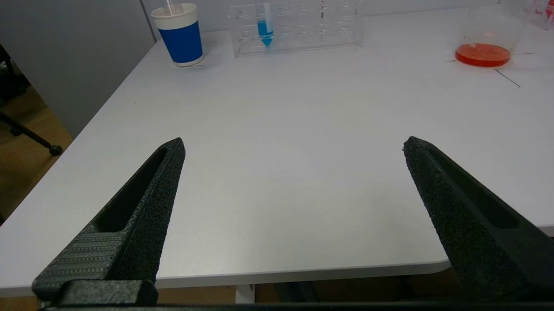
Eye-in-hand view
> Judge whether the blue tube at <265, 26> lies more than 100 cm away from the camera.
No.
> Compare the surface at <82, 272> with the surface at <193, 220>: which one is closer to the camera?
The surface at <82, 272>.
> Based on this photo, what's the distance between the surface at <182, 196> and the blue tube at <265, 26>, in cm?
37.0 cm.
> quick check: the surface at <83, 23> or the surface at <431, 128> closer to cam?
The surface at <431, 128>.
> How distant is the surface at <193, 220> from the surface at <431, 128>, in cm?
28.4 cm.
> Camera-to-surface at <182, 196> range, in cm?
28.4 cm.
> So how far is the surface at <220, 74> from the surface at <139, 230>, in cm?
44.8 cm.
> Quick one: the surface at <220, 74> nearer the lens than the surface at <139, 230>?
No.
